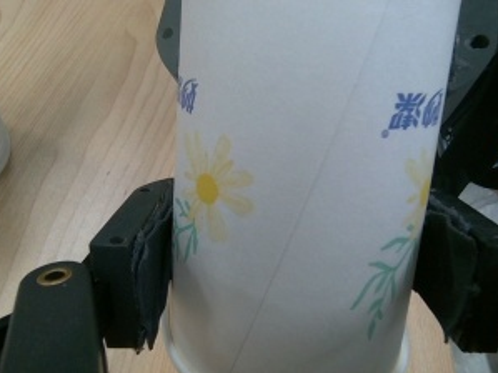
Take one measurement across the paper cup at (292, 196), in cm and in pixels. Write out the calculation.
Physical size ~ 5.1 cm
Edges: (175, 191), (424, 203)
Apparent size = sqrt((424 - 175)**2 + (203 - 191)**2) = 249 px
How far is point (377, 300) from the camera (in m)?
0.074
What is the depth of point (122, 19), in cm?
30.5
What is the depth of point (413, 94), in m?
0.062
